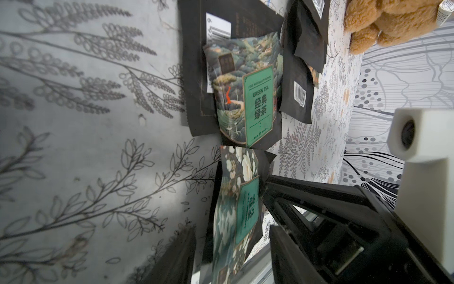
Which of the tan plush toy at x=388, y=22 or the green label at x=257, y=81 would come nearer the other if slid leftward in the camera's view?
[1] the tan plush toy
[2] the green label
1
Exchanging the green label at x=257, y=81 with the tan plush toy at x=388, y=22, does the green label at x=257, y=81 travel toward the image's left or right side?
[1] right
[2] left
1
